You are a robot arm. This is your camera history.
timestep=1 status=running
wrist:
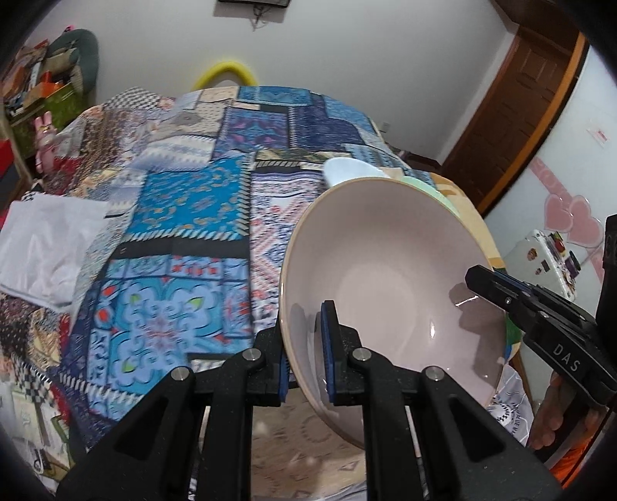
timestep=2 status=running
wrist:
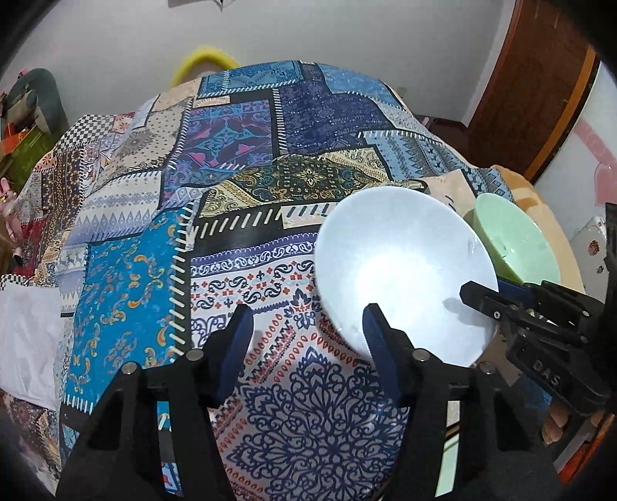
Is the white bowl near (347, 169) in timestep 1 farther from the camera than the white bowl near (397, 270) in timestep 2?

Yes.

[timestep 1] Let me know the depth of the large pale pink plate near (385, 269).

6.0 inches.

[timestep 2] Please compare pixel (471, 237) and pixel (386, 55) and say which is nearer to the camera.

Pixel (471, 237).

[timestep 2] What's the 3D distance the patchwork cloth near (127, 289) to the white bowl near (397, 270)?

9.1 inches.

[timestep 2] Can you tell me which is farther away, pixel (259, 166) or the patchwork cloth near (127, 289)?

Pixel (259, 166).

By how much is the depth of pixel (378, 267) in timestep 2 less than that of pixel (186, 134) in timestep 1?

11.6 inches.

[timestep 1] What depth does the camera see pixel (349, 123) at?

26.2 inches.

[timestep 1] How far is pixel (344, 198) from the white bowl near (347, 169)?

11.2 inches.

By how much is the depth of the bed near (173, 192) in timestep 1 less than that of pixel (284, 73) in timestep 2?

5.9 inches.

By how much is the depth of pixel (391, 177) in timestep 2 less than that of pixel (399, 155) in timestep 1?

44.5 inches.

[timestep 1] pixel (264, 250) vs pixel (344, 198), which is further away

Pixel (264, 250).

